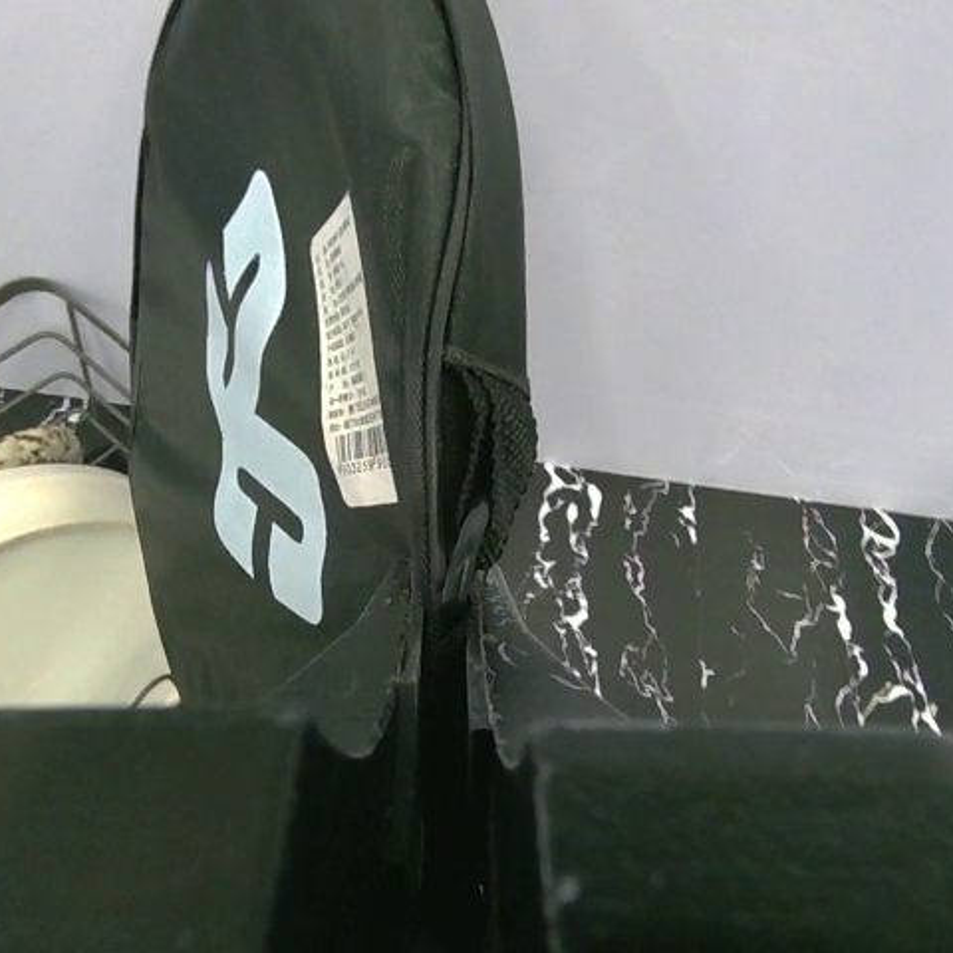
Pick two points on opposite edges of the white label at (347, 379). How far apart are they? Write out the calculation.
True size ≈ 5.1 cm
Edges: (324, 225), (366, 506)
Size in pixels = √((366 − 324)² + (506 − 225)²) = 284 px
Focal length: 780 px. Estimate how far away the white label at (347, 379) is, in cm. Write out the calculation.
Depth = focal length × true size / size in pixels = 780 × 5.1 / 284 = 14.0 cm
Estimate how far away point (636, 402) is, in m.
0.458
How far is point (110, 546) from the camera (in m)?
0.319
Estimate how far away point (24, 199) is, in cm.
36.7
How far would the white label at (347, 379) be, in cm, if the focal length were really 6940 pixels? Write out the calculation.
Depth = focal length × true size / size in pixels = 6940 × 5.1 / 284 = 124.6 cm
